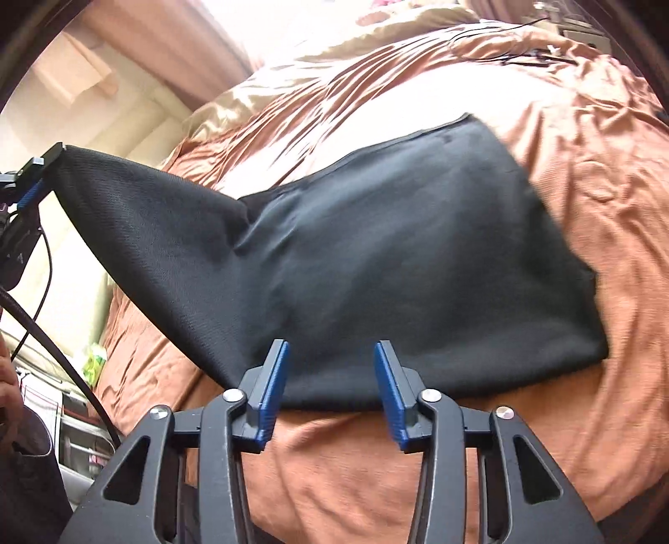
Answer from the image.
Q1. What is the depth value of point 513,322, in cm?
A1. I'd estimate 11.7 cm.

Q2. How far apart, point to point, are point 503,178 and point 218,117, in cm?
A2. ~119.0 cm

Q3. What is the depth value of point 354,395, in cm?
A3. Its depth is about 14.3 cm.

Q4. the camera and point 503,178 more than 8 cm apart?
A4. yes

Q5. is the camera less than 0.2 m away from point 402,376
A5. yes

